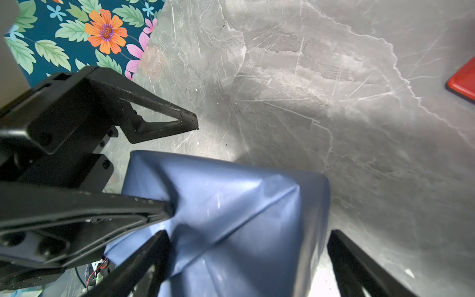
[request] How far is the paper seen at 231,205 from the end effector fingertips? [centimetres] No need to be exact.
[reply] 3 cm
